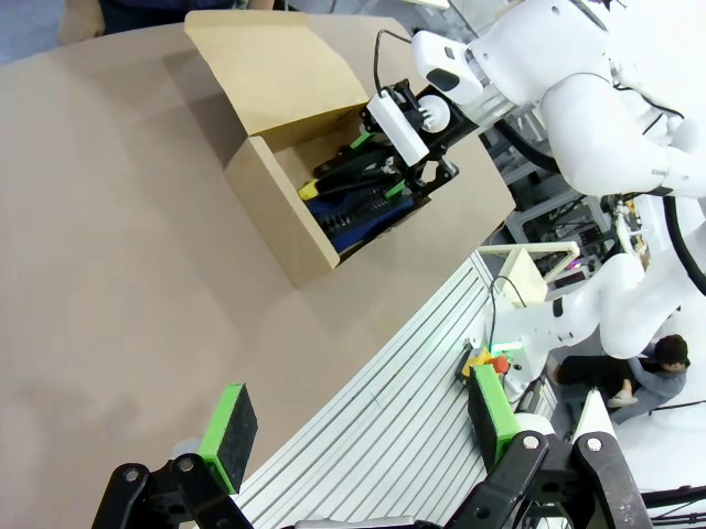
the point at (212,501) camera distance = 8cm
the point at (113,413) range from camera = 33cm
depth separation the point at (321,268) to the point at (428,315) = 38cm
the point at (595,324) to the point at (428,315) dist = 38cm
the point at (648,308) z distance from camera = 61cm
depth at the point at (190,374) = 40cm
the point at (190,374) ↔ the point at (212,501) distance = 35cm
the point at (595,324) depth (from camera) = 77cm
